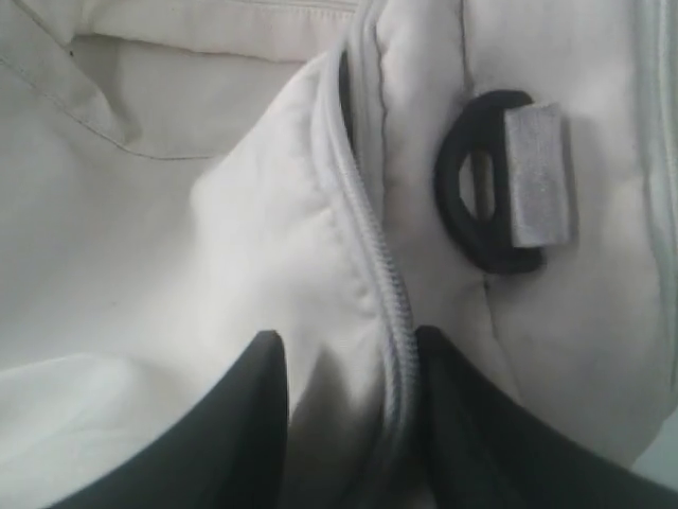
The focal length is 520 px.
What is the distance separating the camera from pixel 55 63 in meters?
0.294

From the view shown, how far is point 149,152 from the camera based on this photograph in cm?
29.8

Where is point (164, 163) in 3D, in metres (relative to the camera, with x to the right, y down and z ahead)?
(-0.098, -0.038, 0.295)

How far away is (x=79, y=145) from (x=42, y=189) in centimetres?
3.3

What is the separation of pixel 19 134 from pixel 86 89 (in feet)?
0.142

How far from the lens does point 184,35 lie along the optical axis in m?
0.307

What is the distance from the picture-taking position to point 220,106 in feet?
1.004

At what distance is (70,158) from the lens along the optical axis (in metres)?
0.282

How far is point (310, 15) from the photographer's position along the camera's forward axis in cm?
30.2

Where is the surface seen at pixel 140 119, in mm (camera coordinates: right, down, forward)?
(-115, -65, 305)

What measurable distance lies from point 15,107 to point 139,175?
72 mm

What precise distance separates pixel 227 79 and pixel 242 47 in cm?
2.0

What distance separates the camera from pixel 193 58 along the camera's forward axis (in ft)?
1.033

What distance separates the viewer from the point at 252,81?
1.019 ft

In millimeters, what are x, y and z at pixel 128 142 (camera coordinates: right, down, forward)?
(-119, -51, 299)

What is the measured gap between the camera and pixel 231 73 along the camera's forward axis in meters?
0.312

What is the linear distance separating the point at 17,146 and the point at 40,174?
0.065ft
